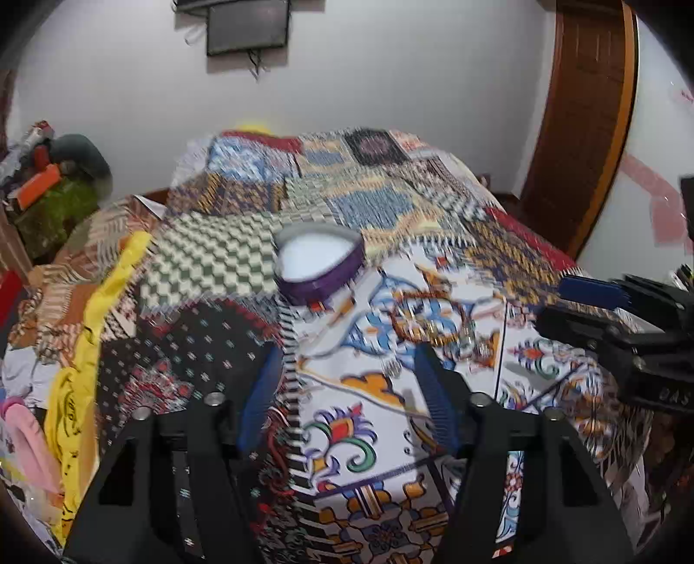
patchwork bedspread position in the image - (243, 256)
